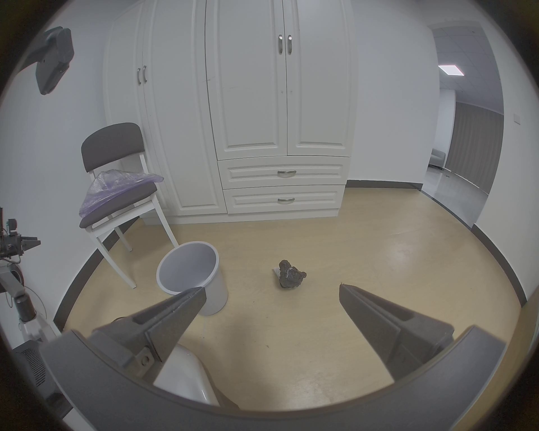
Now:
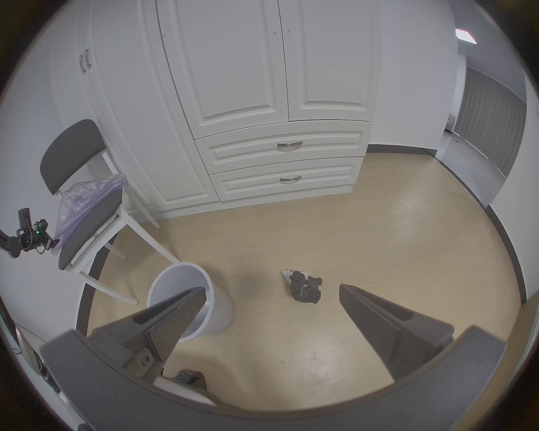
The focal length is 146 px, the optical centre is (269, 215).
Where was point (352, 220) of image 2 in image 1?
[336, 236]
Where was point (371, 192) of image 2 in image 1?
[355, 217]
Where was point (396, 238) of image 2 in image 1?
[376, 251]
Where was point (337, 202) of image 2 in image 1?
[324, 222]
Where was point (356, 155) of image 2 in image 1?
[339, 183]
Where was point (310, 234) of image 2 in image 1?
[299, 244]
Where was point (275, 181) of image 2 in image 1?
[274, 201]
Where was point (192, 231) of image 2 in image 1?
[199, 235]
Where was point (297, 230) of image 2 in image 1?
[288, 240]
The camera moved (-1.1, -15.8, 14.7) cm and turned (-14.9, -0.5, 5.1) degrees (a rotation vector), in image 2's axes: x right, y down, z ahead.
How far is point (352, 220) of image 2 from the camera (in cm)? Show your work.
Match in image 1: (336, 236)
Lens distortion: too large to triangulate
Estimated depth ~ 70.8 cm
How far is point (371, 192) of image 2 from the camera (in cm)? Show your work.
Match in image 1: (355, 217)
Lens distortion: too large to triangulate
Estimated depth ~ 83.0 cm
